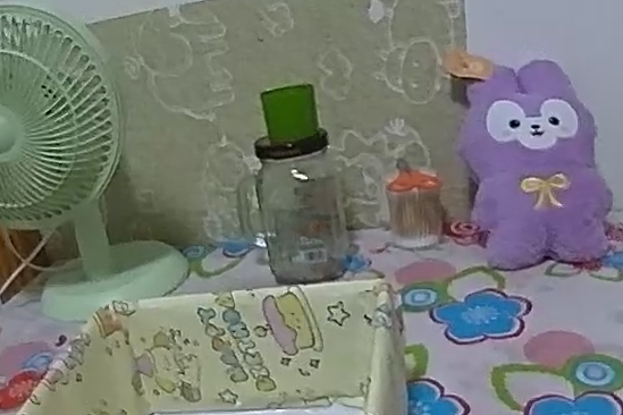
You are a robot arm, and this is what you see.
The fabric box at x=264, y=411 has a depth from the camera of 45.9 cm.
The camera is separated from the purple plush rabbit by 66.2 cm.
Width-wise, the purple plush rabbit comes in at 11.9 cm.
The distance from the camera to the green fan is 52.8 cm.
